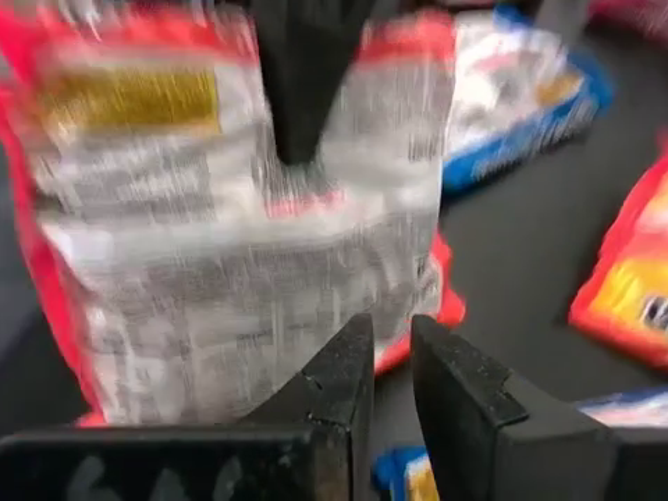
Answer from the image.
Looking at this photo, would you say point (196, 380) is nearer to the camera than point (436, 471)? -> No
farther from camera: point (597, 279) than point (608, 67)? -> No
Pick the nearer of point (553, 336) and point (113, 226). Use a full sentence. -> Of point (553, 336) and point (113, 226), the camera is closer to point (113, 226).
